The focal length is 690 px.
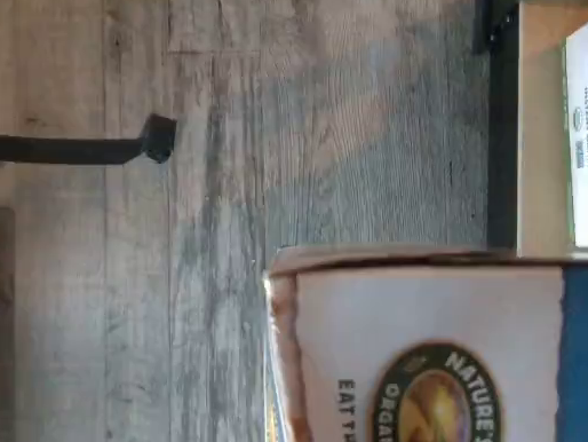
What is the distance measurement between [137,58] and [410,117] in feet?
0.670

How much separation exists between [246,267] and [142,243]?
7.8cm

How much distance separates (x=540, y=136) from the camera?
16.64 inches

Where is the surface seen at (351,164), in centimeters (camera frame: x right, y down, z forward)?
(4.2, -4.1, 50.3)

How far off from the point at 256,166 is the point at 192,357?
0.146 m

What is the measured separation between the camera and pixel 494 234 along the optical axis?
0.478 m

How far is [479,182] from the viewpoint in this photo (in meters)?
0.502

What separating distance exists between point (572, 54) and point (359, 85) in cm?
15.1

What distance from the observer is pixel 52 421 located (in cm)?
49.5

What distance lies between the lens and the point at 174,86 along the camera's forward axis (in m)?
0.508

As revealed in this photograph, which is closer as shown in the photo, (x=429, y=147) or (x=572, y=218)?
(x=572, y=218)

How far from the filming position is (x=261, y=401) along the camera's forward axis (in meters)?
0.493

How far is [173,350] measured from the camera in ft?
1.629

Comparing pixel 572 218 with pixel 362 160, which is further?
pixel 362 160

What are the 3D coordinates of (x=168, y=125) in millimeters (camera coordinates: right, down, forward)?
(-92, -70, 506)

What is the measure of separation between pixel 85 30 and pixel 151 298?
0.203 metres

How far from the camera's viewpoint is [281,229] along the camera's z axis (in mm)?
500

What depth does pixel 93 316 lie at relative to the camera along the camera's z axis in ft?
1.637

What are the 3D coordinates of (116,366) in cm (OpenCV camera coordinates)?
(-12.9, 10.6, 49.7)

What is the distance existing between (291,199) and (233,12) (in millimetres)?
144
